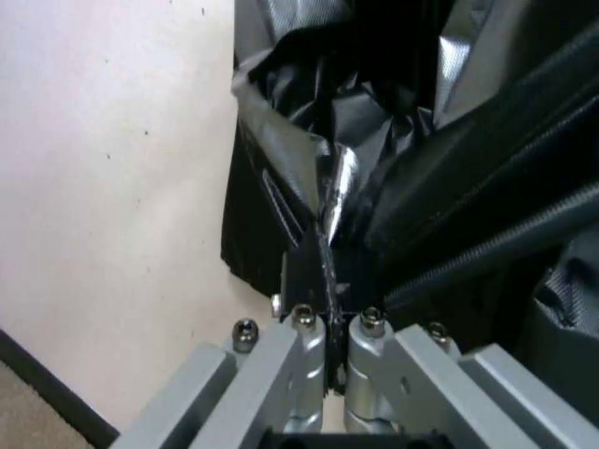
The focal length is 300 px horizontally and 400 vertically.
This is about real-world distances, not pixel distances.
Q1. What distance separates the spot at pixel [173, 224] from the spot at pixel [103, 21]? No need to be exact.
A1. 155 millimetres

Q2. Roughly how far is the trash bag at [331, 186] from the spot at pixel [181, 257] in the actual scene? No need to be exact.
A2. 248 millimetres

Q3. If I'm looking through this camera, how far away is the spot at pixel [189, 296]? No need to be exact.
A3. 343 millimetres

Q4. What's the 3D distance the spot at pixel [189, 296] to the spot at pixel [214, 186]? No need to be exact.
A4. 117 millimetres

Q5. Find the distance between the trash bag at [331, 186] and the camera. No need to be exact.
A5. 129 millimetres

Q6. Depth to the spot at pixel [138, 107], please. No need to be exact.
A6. 292 millimetres

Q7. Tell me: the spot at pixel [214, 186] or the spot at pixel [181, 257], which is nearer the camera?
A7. the spot at pixel [214, 186]

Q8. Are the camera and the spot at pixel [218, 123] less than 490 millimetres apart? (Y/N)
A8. Y

